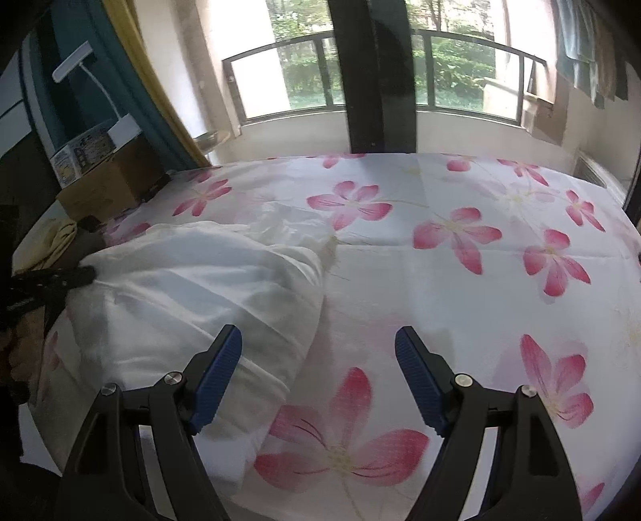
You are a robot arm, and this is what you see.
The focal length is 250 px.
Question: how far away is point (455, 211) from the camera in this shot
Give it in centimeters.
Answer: approx. 24.0 cm

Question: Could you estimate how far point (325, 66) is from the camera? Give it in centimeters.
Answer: approx. 129.7 cm

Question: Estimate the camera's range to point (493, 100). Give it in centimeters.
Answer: approx. 114.7 cm

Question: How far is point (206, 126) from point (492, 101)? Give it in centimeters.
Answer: approx. 215.6 cm

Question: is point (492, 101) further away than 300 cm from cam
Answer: no

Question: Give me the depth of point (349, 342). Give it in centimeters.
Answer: approx. 16.6 cm

